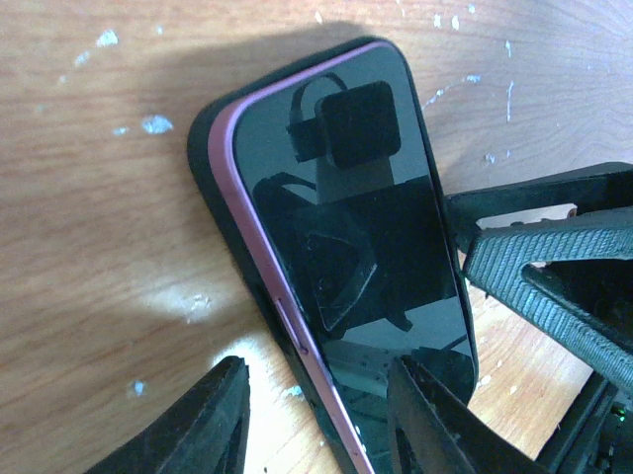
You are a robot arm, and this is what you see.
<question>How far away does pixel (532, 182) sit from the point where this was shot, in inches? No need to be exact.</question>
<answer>The camera is 6 in from pixel (532, 182).</answer>
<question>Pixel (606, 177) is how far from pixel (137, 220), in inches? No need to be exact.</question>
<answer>Around 6 in, point to point.</answer>
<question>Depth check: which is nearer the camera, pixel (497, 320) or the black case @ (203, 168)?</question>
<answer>The closer one is the black case @ (203, 168).</answer>
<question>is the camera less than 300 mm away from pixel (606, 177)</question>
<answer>yep</answer>
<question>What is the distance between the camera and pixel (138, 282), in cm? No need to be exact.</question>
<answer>Roughly 9 cm from the viewpoint.</answer>
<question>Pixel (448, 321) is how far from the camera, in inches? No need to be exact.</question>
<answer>Approximately 5 in.</answer>
